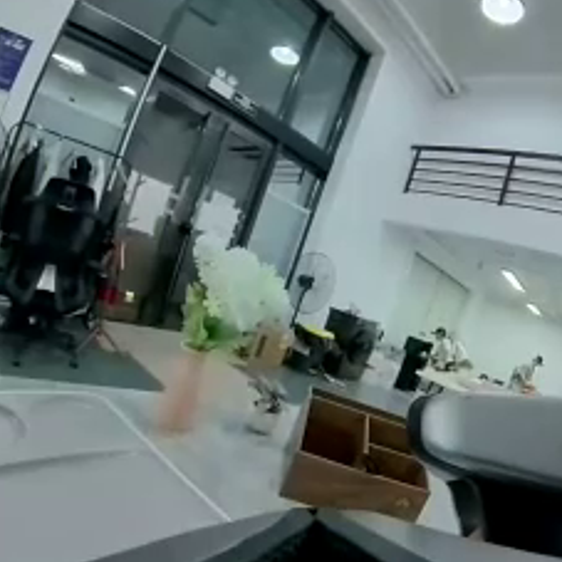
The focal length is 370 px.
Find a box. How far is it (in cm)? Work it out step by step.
Location: (352, 439)
Endpoints: (293, 441), (427, 486)
Apparent size = sqrt((427 - 293)^2 + (486 - 441)^2) = 141 px
Real size: about 21.7 cm
Depth = focal length * real size / apparent size = 370 * 21.7 / 141 = 56.9 cm
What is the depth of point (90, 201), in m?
2.03
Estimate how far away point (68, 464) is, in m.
0.26
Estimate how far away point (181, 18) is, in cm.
308.1
